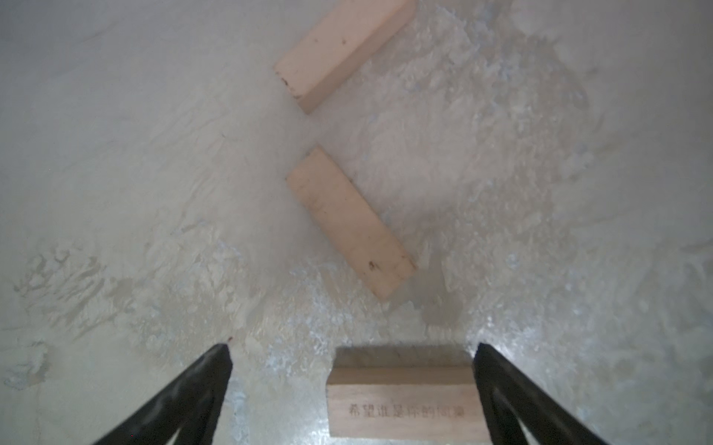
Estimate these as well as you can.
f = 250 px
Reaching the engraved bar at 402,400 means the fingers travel 2.5 cm to the right, 3.8 cm down and 0.8 cm forward.
